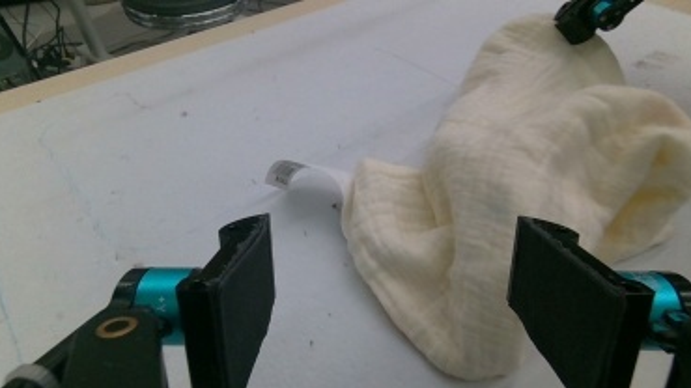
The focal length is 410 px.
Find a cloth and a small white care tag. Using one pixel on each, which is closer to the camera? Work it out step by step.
Cloth: pixel (566, 148), depth ≈ 19.7 cm
Small white care tag: pixel (284, 168), depth ≈ 26.0 cm
Depths: 19.7 < 26.0
Closer: cloth
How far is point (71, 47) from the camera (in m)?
1.61
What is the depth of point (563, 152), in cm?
19.7
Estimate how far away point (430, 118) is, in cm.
31.2
